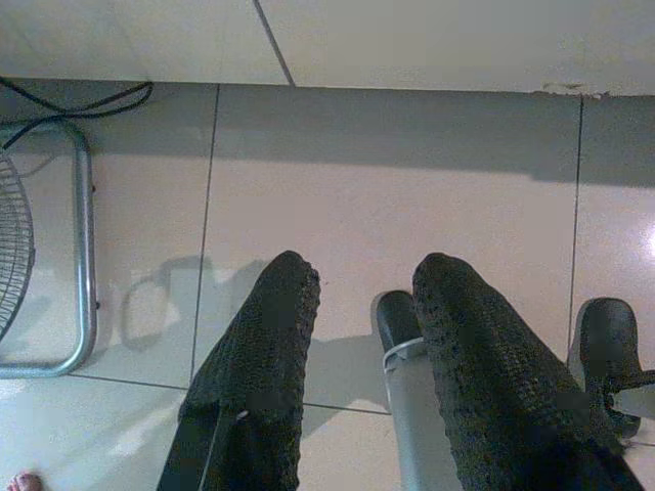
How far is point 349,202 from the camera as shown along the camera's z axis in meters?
0.675

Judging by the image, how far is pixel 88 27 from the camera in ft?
1.689

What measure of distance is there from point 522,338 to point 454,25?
454 millimetres

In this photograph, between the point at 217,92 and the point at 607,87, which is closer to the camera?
the point at 607,87

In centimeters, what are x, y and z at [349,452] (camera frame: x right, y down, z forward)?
(3.1, 32.7, 65.2)

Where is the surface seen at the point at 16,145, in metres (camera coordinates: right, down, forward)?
(-0.549, -0.174, 0.727)

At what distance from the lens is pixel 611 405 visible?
553 millimetres

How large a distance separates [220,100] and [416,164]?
13.67 inches

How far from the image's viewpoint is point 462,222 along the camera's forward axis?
0.648m

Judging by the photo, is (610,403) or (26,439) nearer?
(610,403)

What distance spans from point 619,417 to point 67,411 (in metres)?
0.867

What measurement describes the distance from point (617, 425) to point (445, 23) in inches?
22.16

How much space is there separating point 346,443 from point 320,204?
0.383 m

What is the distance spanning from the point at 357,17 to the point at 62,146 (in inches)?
22.58

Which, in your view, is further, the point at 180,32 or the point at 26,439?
the point at 26,439

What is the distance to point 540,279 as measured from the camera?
626 mm

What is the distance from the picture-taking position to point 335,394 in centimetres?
66.0

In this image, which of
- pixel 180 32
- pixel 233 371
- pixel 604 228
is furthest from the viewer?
pixel 604 228

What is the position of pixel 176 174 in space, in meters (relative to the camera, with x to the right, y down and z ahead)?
(-0.262, -0.121, 0.711)

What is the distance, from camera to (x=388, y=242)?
664 millimetres

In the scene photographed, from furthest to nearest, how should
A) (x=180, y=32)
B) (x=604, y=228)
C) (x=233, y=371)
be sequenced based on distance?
1. (x=604, y=228)
2. (x=180, y=32)
3. (x=233, y=371)

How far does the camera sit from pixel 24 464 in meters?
0.734

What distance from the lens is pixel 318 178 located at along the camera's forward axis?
0.683 m
